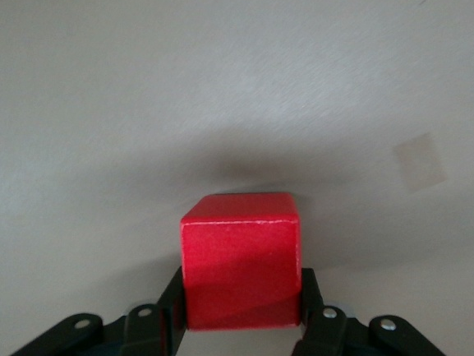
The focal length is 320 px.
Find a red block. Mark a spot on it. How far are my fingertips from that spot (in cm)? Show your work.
Where the fingertips would meet: at (245, 284), depth ≈ 16.4 cm
Red block: at (240, 238), depth ≈ 13.2 cm
Forward = object depth − fingertip depth = 13.2 − 16.4 = -3.2 cm
Right of the fingertips ≈ 0.0 cm
Down from the fingertips ≈ -3.1 cm
Straight-line distance = √(forward² + right² + down²) = √((-3.2)² + 0.0² + (-3.1)²) = 4.5 cm
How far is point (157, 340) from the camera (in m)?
0.094
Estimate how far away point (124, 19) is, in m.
0.174
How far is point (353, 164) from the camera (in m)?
0.182
